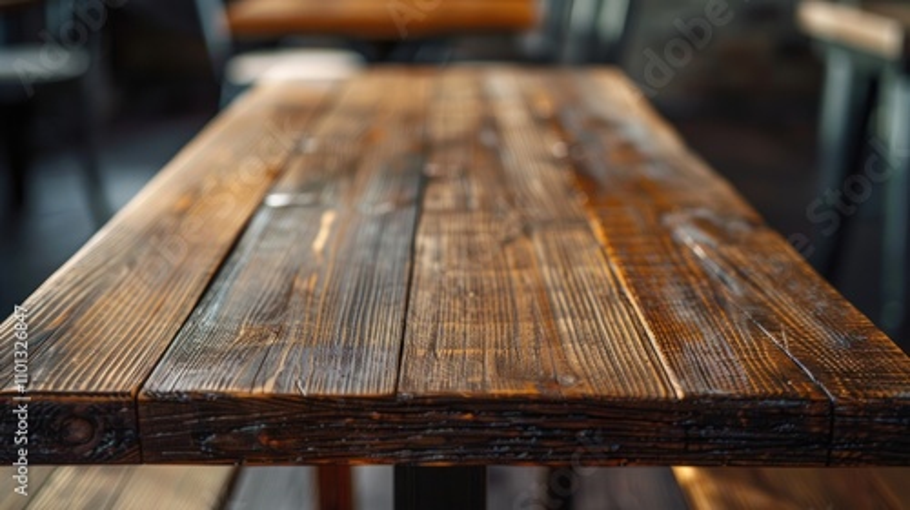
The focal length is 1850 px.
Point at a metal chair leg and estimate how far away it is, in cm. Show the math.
Position in the image: (839, 152)
Edge pixels: (825, 275), (850, 57)
Size in pixels = sqrt((850 - 825)**2 + (275 - 57)**2) = 219 px
Actual size ~ 58.0 cm
Depth = focal length * actual size / size in pixels = 1850 * 58.0 / 219 = 490.0 cm
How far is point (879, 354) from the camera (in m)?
1.934
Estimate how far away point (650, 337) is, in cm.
198.3
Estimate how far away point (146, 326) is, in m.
2.023
